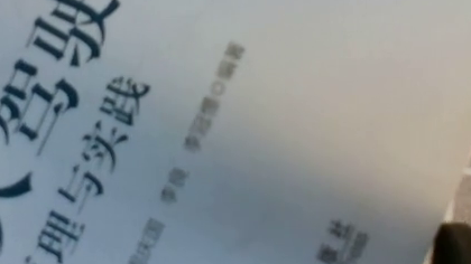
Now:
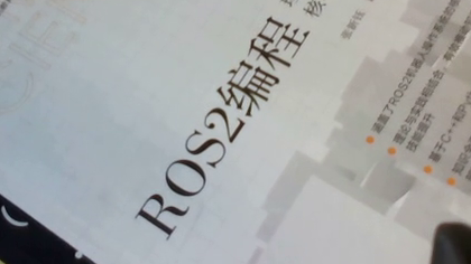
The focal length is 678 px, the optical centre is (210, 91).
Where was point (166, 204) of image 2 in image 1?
out of view
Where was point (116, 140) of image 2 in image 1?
out of view
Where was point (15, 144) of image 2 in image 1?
out of view
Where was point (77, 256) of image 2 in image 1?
out of view
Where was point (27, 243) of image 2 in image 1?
out of view
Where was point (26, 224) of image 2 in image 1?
out of view
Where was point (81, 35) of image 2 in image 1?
out of view
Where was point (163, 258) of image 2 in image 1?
out of view
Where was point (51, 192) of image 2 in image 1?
out of view
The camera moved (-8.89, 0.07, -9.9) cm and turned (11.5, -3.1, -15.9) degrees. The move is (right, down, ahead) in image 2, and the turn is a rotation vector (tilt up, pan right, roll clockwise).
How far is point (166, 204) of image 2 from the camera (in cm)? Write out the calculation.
Match in image 1: out of view, so can't triangulate
Estimated depth ≈ 25.9 cm
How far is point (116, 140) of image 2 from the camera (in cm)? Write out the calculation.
Match in image 1: out of view, so can't triangulate
Estimated depth ≈ 27.5 cm
